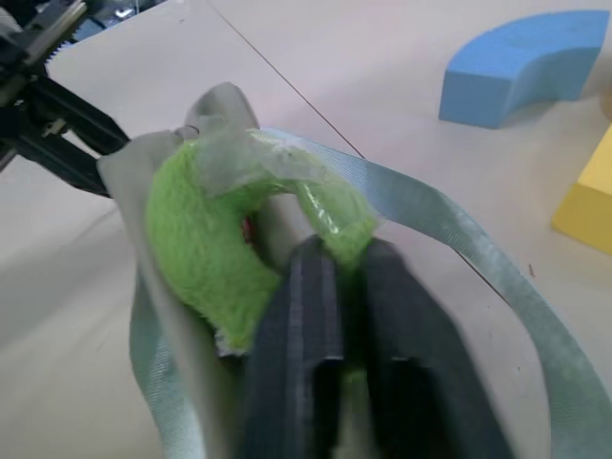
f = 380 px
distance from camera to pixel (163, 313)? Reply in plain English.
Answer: Approximately 9.5 cm.
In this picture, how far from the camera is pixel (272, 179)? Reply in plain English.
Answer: That's 9.3 cm.
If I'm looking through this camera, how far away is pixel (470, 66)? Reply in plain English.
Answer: Looks like 27.7 cm.
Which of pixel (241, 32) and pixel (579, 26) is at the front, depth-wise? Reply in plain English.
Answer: Pixel (579, 26), I think.
